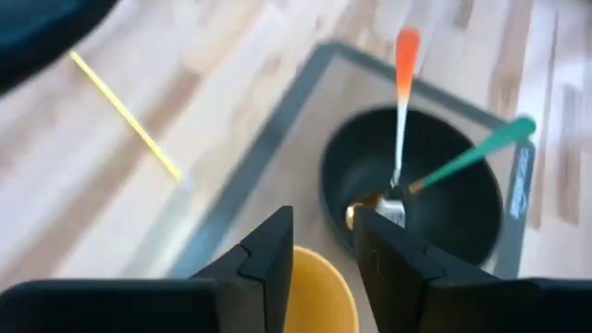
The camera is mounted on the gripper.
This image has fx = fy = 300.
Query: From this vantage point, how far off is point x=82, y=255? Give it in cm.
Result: 24.7 cm
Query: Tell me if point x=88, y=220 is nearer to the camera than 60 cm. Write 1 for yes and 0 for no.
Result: 1
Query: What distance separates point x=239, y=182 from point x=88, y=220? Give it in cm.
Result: 13.4 cm
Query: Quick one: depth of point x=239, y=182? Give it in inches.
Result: 11.5 in
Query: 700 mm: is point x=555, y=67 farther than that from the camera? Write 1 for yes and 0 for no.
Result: 0
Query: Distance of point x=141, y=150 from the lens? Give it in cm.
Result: 29.1 cm
